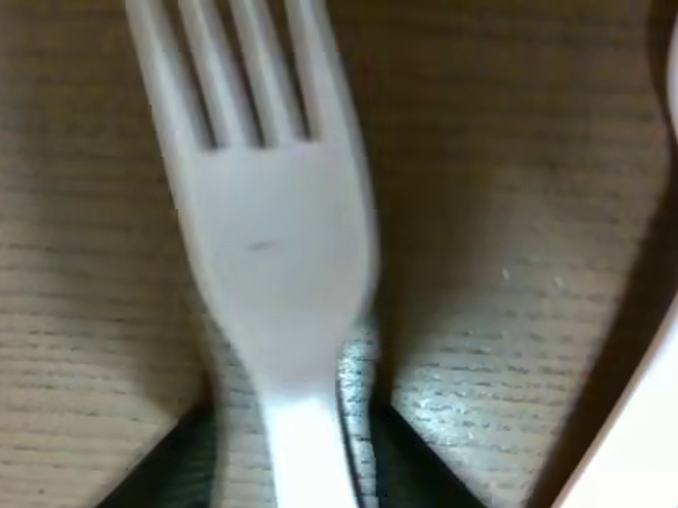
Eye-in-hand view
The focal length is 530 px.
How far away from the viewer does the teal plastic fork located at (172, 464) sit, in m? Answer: No teal plastic fork visible
